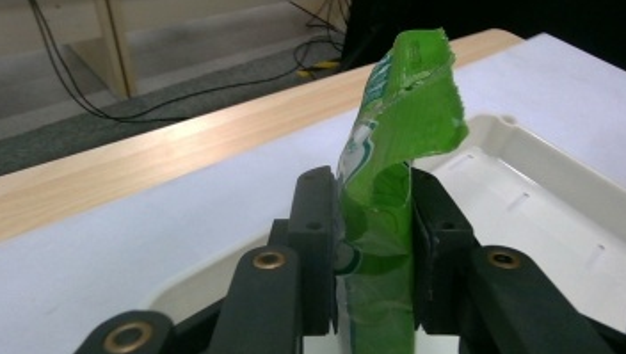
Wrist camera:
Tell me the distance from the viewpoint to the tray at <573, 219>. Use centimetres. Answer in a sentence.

Looking through the camera, the tray at <573, 219> is about 29.7 cm away.

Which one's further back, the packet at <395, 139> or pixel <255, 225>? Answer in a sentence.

Of the packet at <395, 139> and pixel <255, 225>, the more remote from the camera is pixel <255, 225>.

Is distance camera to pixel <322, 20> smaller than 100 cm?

No

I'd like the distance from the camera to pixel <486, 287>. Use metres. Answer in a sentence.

From where the picture was taken, pixel <486, 287> is about 0.063 m away.

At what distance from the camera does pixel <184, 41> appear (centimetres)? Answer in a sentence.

Looking through the camera, pixel <184, 41> is about 176.4 cm away.

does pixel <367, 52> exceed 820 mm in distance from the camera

Yes

